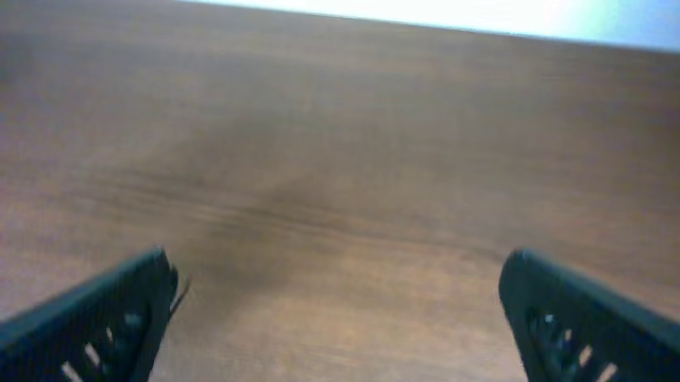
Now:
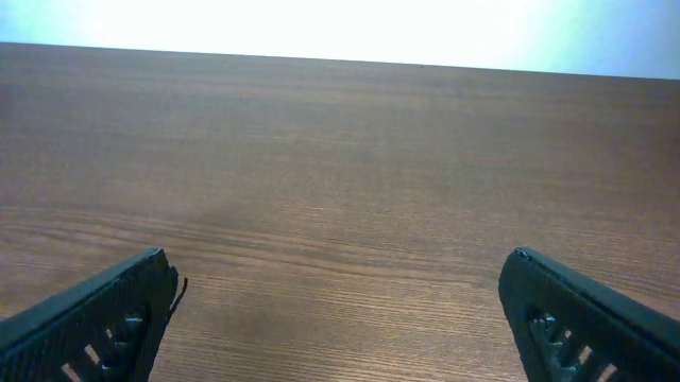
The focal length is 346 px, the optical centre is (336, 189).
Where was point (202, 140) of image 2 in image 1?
[219, 106]
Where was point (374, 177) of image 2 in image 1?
[381, 152]
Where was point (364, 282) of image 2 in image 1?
[368, 252]
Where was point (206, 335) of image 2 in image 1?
[236, 292]
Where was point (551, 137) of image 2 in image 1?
[553, 116]
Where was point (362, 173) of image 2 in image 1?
[371, 147]
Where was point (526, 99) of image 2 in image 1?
[535, 71]
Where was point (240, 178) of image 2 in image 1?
[258, 148]
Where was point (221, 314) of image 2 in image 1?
[248, 275]
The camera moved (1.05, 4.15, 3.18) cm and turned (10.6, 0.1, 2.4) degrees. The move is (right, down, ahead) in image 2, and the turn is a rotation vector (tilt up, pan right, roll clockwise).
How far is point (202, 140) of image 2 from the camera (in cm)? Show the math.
In image 1: (219, 106)
Lens distortion: small
Without the rotation = (219, 106) rotated by (-10.6, -0.1, -2.4) degrees = (219, 176)
Disparity in y = 176 - 140 = 36 px
Pixels from centre = 176 - 189 = -13 px
Depth = (focal length · move down - pixels from centre · move ahead) / disparity = (346 · 4.15 - (-13) · 3.18) / 36 = (1435.9 - (-41.34)) / 36 = 1477.24 / 36 = 41.0 cm
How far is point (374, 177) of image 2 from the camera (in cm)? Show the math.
In image 1: (381, 152)
Lens distortion: small
Without the rotation = (381, 152) rotated by (-10.6, -0.1, -2.4) degrees = (380, 214)
Disparity in y = 214 - 177 = 37 px
Pixels from centre = 214 - 189 = 25 px
Depth = (focal length · move down - pixels from centre · move ahead) / disparity = (346 · 4.15 - 25 · 3.18) / 37 = (1435.9 - 79.5) / 37 = 1356.4 / 37 = 36.7 cm
